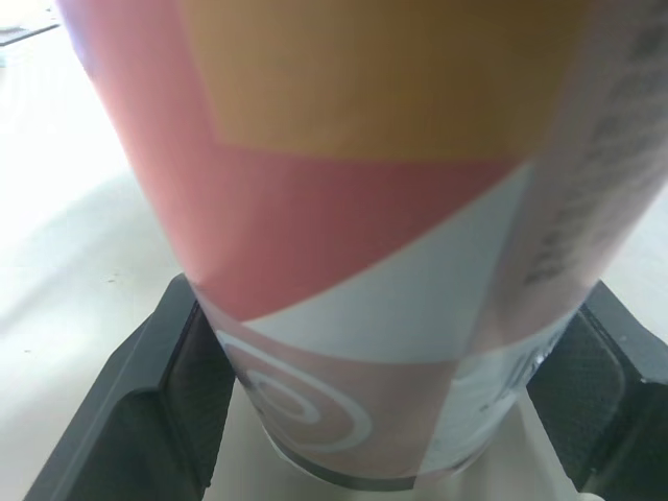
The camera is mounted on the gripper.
Range to the spot at pixel (327, 42)? A rough figure will do. 0.03 metres
The spot at pixel (182, 110) is how far from the camera? A rough figure will do. 0.04 metres
How far back from the lens is the spot at pixel (485, 188)? A rough figure will do. 0.04 metres
Is the spot at pixel (401, 431) at less than 0.15 metres from the camera? yes
What's the camera's distance to the spot at pixel (187, 436)? A rough figure will do. 0.06 metres
